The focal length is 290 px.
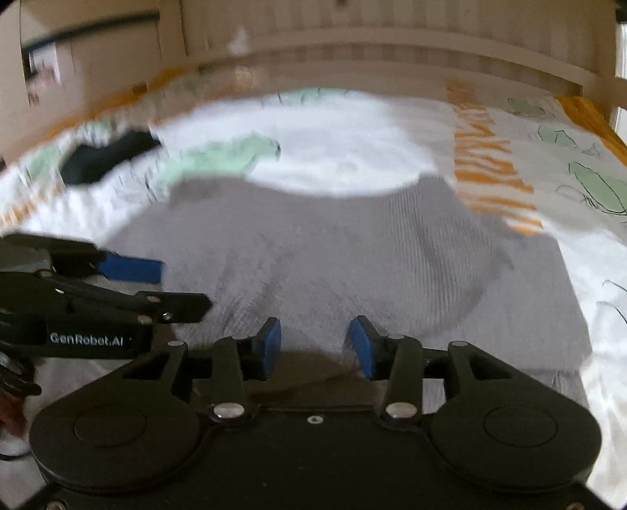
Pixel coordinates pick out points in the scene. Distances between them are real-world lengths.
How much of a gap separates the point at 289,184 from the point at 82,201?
37.5 cm

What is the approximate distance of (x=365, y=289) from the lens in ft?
0.53

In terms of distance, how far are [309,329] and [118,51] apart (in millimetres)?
1358

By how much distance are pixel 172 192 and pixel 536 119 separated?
2.621 feet

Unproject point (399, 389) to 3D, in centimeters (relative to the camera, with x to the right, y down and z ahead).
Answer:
(2.0, 3.2, 6.4)

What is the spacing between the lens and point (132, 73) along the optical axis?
0.87 m

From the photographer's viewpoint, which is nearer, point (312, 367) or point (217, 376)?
point (217, 376)

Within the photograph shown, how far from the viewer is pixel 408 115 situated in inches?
19.79

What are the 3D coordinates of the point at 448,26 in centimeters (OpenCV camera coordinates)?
(45.1, -79.6, 68.8)

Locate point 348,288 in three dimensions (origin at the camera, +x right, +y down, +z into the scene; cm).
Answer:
(1.8, 1.7, 16.1)

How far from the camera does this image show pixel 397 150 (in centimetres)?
38.6

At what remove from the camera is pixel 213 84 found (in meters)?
0.96

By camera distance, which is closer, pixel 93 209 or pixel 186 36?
pixel 93 209

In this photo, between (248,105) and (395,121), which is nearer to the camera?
(395,121)

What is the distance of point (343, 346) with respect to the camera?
0.461 ft

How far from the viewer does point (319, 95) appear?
66.3cm

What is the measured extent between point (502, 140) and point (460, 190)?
0.23 m

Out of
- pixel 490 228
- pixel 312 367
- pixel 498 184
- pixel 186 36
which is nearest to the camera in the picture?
pixel 312 367

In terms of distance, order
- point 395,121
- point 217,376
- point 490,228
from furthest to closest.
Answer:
point 395,121 > point 490,228 > point 217,376

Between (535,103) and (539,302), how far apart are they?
33.49 inches

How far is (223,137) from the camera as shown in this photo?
1.779ft

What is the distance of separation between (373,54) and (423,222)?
994 mm

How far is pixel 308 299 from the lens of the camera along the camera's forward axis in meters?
0.16
